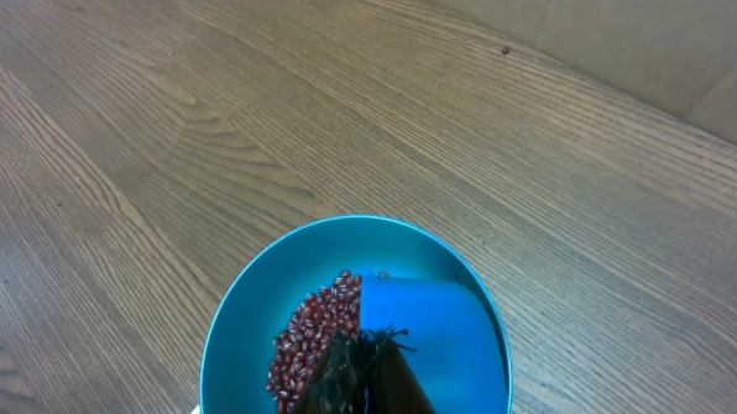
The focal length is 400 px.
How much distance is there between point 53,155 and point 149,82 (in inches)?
5.06

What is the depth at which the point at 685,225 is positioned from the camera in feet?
1.013

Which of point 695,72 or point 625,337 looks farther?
point 695,72

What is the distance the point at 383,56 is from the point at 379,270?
0.248m

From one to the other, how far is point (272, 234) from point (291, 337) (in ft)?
0.380

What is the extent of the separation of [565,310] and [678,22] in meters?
0.229

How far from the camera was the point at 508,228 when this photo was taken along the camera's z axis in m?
0.330

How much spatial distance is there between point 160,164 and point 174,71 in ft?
0.409

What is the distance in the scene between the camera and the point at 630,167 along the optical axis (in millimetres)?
334

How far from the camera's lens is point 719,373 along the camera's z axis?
268 millimetres

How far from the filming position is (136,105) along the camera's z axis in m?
0.449

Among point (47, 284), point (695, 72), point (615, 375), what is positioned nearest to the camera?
point (615, 375)

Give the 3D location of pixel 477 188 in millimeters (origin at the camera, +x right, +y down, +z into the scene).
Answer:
(95, -16, 348)

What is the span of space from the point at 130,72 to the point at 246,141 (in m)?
0.194

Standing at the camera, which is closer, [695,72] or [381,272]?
[381,272]

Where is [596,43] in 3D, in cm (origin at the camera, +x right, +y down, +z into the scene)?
(20.1, -14.3, 34.8)

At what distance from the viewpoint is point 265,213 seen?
370 mm

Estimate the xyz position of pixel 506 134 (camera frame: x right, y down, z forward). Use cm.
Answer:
(12.6, -6.7, 36.5)

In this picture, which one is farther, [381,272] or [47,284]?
[47,284]

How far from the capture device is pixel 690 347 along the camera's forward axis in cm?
27.6

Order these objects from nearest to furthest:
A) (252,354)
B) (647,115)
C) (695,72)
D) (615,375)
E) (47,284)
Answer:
(252,354) → (615,375) → (695,72) → (647,115) → (47,284)

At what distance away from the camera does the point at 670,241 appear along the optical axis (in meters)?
0.306

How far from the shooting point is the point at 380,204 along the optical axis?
1.168 feet
